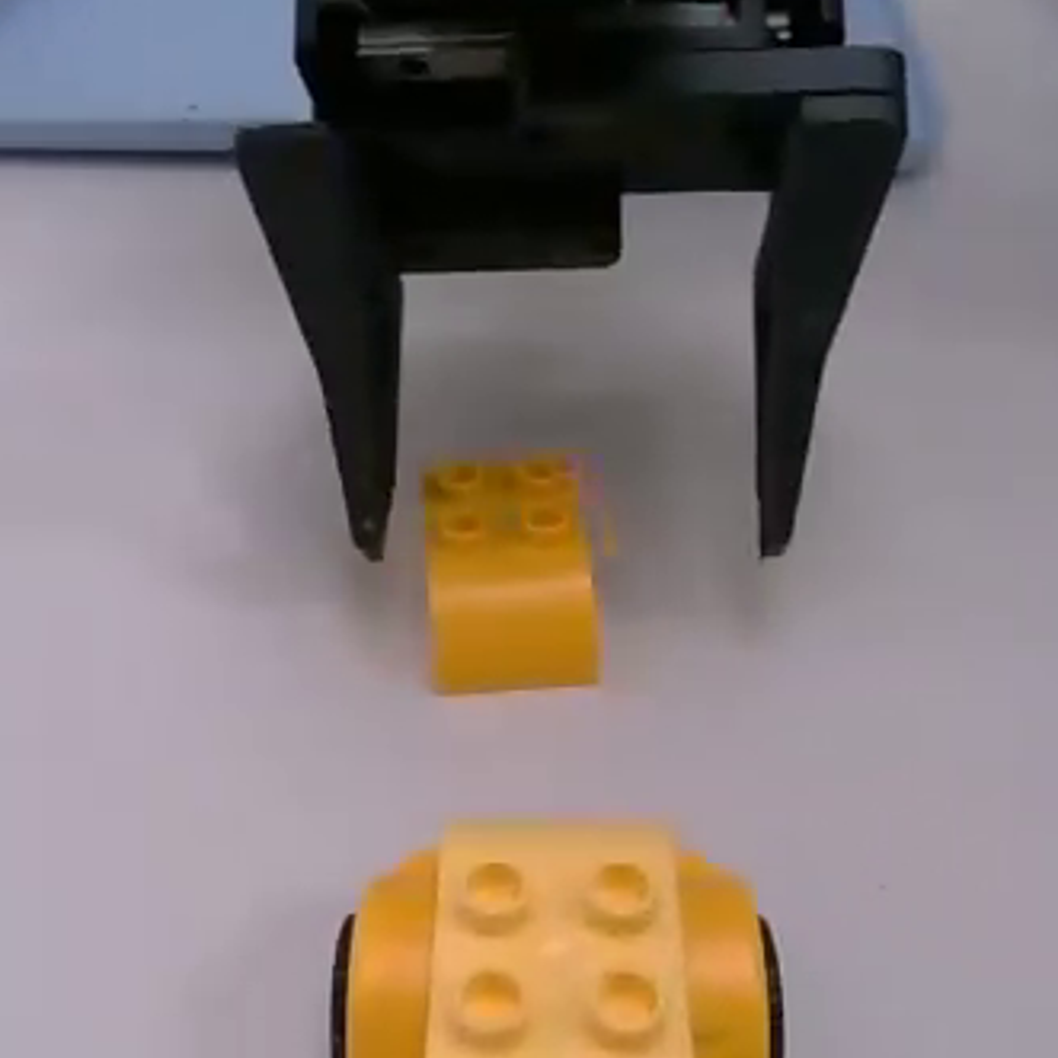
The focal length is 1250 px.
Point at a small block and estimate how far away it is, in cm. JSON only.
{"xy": [513, 628], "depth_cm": 23.9}
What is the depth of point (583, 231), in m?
0.259
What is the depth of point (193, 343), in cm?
34.4
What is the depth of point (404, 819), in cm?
22.4
